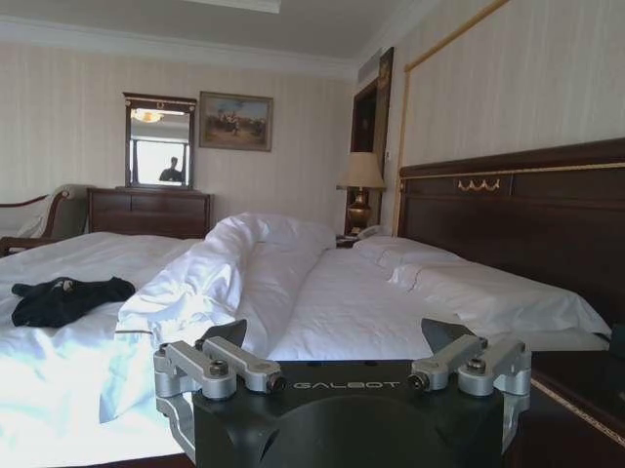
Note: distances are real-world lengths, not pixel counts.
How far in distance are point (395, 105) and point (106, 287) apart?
275.9 cm

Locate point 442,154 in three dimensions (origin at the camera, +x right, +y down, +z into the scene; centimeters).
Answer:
(80.6, -53.1, 240.3)

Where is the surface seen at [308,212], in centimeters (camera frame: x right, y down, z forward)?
(-6.9, -32.0, 454.5)

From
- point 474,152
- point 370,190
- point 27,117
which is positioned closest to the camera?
point 474,152

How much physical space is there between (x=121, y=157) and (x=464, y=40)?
138.09 inches

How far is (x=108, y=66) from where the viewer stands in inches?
156.67

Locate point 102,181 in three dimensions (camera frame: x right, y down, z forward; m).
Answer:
(-2.273, -0.617, 4.111)

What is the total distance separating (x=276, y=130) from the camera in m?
4.373

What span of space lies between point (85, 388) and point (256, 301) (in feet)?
1.388

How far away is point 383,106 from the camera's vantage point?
3.448 metres

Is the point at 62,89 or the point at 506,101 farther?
the point at 62,89

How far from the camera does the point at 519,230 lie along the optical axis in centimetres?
166.5

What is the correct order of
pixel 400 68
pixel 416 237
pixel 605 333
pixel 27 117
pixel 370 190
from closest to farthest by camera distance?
pixel 605 333, pixel 416 237, pixel 400 68, pixel 370 190, pixel 27 117

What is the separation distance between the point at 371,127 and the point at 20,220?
380.8 centimetres

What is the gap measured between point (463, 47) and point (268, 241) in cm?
169.6

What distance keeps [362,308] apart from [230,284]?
59.9 cm

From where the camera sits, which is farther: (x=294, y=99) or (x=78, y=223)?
(x=294, y=99)

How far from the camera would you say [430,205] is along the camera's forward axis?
2472 mm

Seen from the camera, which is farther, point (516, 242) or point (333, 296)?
point (516, 242)

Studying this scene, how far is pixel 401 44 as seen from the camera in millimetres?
3131

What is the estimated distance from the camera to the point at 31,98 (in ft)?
12.764

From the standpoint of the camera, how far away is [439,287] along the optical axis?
1438mm

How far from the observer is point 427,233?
8.183ft
